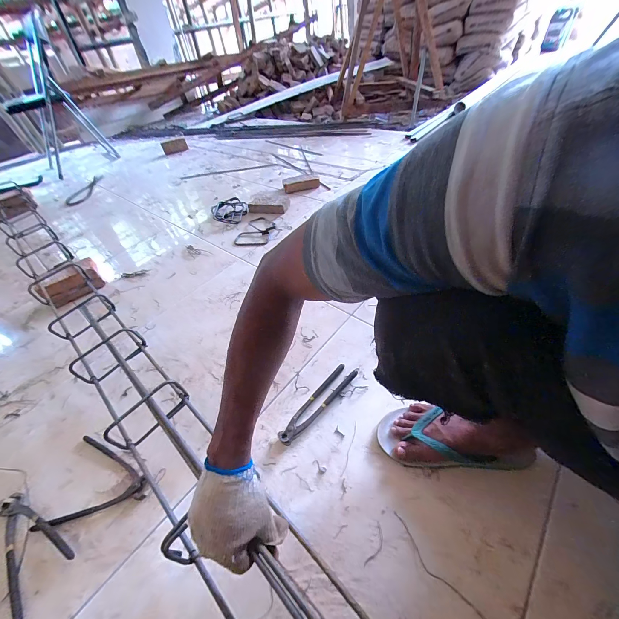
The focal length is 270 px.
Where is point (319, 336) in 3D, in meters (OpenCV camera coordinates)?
(0.027, 0.072, 0.728)

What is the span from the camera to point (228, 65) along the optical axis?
2015mm

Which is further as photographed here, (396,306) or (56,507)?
(56,507)

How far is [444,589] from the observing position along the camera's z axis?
15.58 inches

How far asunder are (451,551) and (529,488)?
0.539ft

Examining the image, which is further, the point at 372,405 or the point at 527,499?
the point at 372,405

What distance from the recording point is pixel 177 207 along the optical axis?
4.157ft

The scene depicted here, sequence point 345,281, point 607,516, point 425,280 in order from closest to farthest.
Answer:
point 425,280 < point 345,281 < point 607,516

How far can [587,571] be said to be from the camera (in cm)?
38.2

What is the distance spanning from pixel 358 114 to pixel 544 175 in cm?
260.2

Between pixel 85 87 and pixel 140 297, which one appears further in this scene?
pixel 85 87

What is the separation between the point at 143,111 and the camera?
196.3 centimetres

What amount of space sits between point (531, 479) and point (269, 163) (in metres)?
1.682

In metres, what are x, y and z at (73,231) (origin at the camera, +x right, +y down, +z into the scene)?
(-1.052, -0.349, 1.217)

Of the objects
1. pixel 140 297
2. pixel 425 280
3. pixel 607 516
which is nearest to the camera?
pixel 425 280

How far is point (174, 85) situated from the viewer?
185.3cm

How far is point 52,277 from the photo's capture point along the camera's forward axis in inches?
33.41

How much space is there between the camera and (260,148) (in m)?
1.712

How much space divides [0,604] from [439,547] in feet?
2.303

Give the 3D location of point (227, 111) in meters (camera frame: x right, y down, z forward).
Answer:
(-0.597, -1.449, 1.996)

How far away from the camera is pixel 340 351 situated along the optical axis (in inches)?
27.20

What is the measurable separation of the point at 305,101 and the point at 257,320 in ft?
8.508

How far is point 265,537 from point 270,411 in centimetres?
26.9
